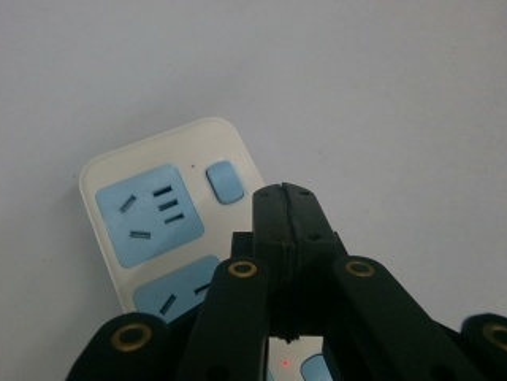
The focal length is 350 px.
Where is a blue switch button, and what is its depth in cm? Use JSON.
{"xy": [222, 173], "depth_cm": 14.7}
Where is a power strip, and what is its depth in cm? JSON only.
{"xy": [168, 188], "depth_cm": 14.3}
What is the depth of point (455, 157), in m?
0.198
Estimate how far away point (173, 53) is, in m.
0.198
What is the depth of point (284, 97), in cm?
19.7
